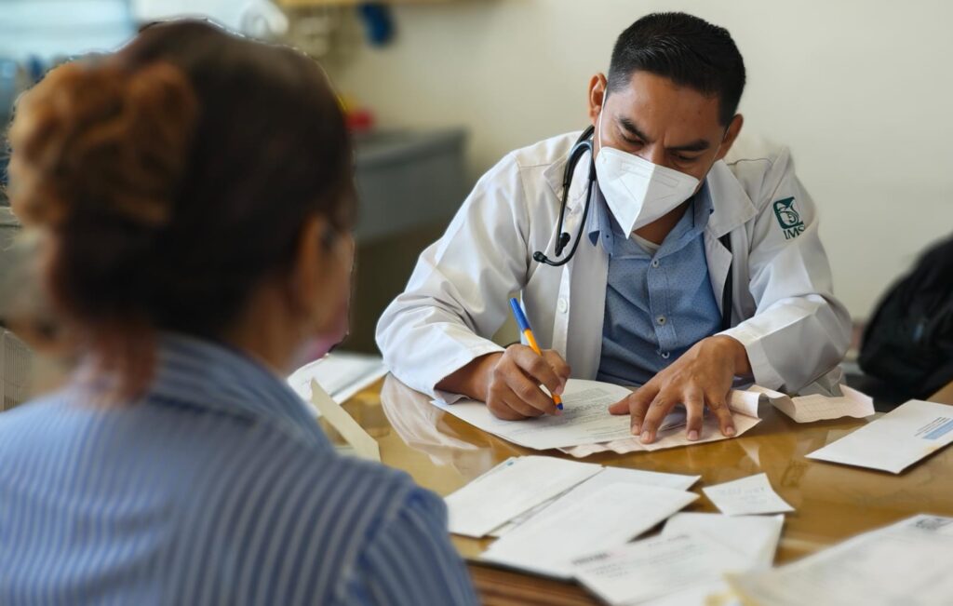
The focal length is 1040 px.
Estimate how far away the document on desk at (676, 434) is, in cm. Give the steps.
Opposite edges: (574, 457), (760, 395)
Real size: about 24.4 cm
Apparent size = sqrt((760 - 574)^2 + (457 - 395)^2) = 196 px
Depth = focal length * real size / apparent size = 1040 * 24.4 / 196 = 129.5 cm
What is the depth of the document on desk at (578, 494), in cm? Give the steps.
Opposite edges: (493, 531), (700, 479)
Real size: about 23.3 cm
Apparent size = sqrt((700 - 493)^2 + (531 - 479)^2) = 213 px
Depth = focal length * real size / apparent size = 1040 * 23.3 / 213 = 113.8 cm
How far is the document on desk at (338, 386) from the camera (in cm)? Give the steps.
Opposite edges: (299, 396), (378, 357)
Real size: about 14.0 cm
Apparent size = sqrt((378 - 299)^2 + (396 - 357)^2) = 88 px
Depth = focal length * real size / apparent size = 1040 * 14.0 / 88 = 165.5 cm
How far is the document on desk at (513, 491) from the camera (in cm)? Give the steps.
Opposite edges: (451, 533), (579, 462)
Real size: about 15.8 cm
Apparent size = sqrt((579 - 451)^2 + (533 - 462)^2) = 146 px
Depth = focal length * real size / apparent size = 1040 * 15.8 / 146 = 112.5 cm
